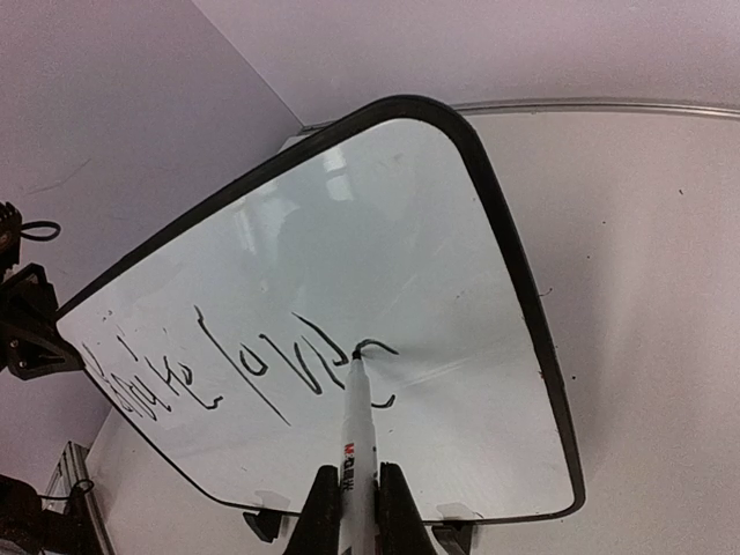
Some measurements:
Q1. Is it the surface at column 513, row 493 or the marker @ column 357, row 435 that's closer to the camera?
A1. The marker @ column 357, row 435

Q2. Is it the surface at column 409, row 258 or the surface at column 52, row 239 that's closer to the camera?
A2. The surface at column 409, row 258

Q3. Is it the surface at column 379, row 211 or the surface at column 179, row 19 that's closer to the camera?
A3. The surface at column 379, row 211

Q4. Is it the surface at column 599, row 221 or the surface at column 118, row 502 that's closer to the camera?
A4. The surface at column 599, row 221

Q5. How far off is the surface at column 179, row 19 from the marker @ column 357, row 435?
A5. 72.4cm

